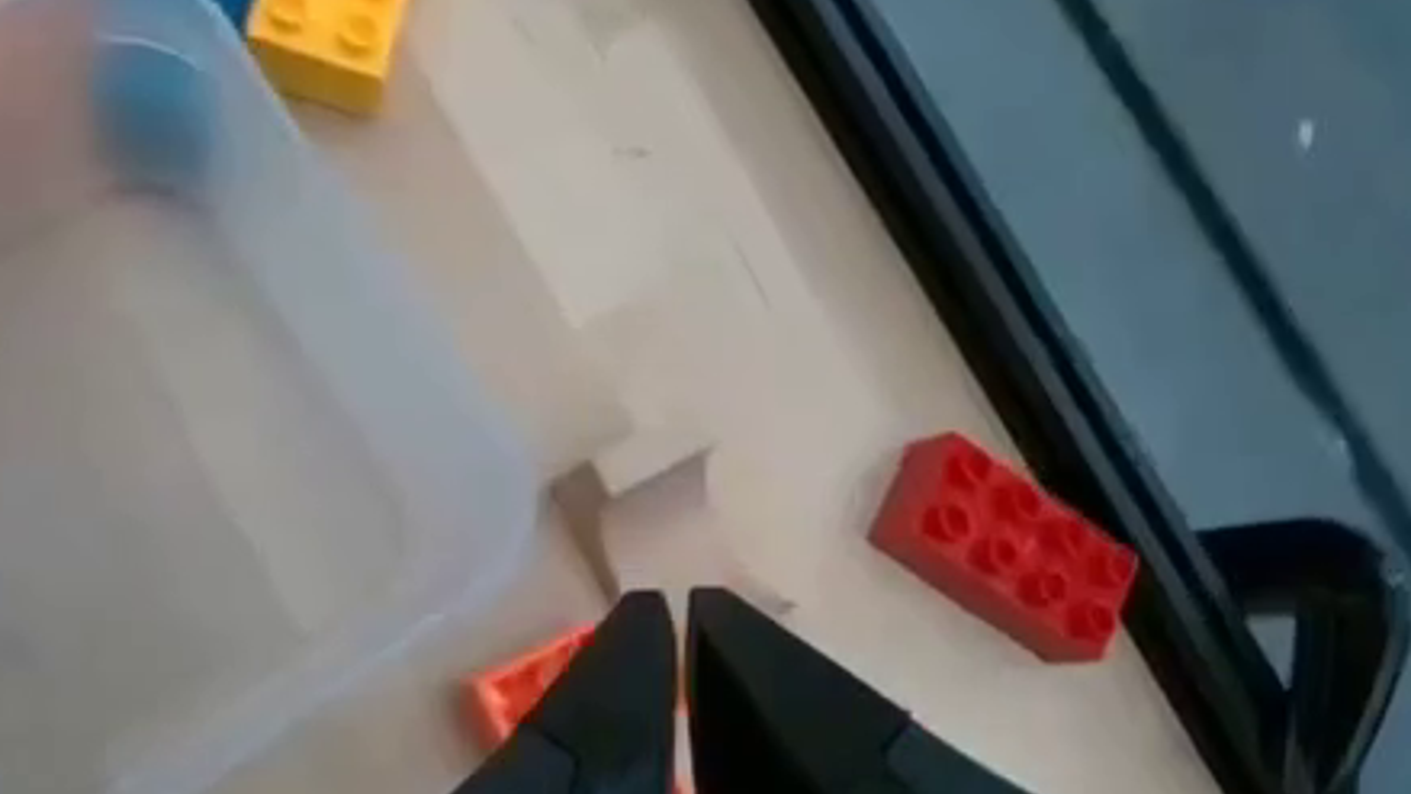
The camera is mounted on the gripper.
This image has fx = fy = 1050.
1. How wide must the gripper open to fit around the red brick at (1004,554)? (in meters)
Close to 0.04 meters.
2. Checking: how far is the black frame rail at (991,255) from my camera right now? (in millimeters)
That's 285 millimeters.
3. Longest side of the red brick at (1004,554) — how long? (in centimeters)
7 centimeters, roughly.
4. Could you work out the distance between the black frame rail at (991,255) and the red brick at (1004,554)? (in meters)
Roughly 0.08 meters in a straight line.
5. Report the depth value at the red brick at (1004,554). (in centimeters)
Looks like 26 centimeters.
